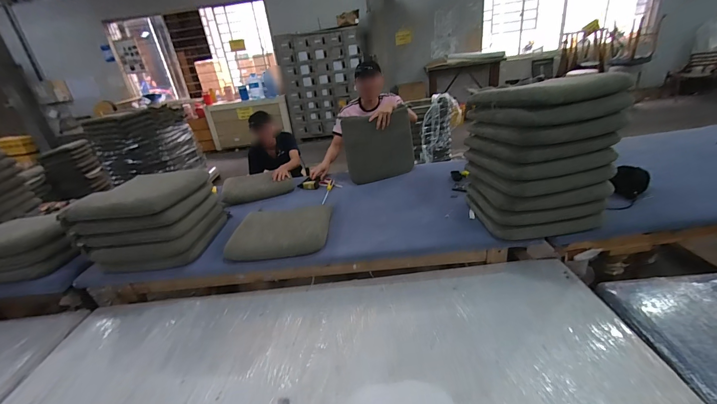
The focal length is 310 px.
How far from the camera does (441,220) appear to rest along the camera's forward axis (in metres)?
1.42

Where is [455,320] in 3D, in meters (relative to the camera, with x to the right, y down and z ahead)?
(0.339, 0.414, 1.097)

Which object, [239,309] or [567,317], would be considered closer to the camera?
[567,317]

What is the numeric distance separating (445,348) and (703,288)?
92.2 cm

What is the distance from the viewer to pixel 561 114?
105.3cm

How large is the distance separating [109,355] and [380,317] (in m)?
0.99

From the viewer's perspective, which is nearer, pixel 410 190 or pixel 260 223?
pixel 260 223

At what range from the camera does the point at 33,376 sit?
1108mm

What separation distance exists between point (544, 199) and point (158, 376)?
1.50 m

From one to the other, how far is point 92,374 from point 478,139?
1663 mm

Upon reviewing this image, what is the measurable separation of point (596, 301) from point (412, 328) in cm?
64.9

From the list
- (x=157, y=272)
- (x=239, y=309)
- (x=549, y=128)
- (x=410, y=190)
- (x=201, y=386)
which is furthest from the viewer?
(x=410, y=190)

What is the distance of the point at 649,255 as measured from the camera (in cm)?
202.6

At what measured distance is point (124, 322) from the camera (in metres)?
1.28

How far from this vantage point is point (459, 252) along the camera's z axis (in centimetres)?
137.3

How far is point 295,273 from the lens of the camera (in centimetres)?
138.2

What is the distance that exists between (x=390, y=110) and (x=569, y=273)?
4.028ft

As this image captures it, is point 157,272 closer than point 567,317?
No

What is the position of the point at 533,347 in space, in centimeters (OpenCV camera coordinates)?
(53.6, 44.7, 96.7)

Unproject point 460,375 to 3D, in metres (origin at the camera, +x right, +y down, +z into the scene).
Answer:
(0.295, 0.504, 0.913)

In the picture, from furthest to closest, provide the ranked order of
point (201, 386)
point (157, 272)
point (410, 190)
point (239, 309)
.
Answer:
point (410, 190), point (157, 272), point (239, 309), point (201, 386)

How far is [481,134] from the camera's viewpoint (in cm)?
130.1

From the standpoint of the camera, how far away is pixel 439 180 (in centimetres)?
183.8
